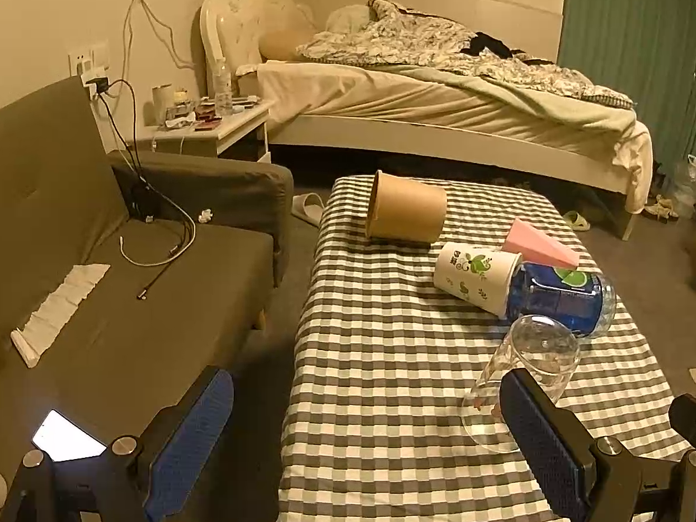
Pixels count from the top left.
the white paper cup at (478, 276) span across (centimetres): 6
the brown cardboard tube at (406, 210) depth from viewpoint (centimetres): 42
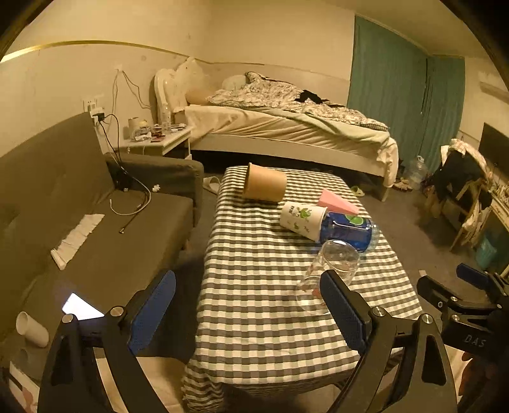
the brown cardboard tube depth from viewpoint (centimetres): 42
